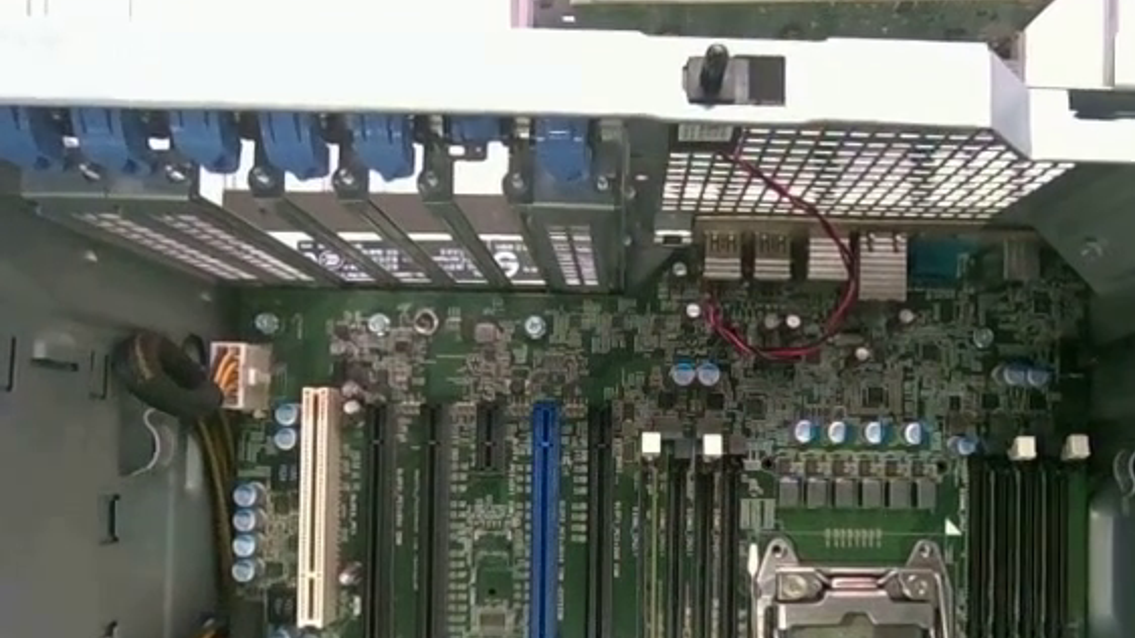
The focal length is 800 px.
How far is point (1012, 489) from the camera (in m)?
0.306
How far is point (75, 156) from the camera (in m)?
0.190
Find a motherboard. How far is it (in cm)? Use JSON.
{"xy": [532, 511], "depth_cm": 30.0}
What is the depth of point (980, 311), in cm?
31.1
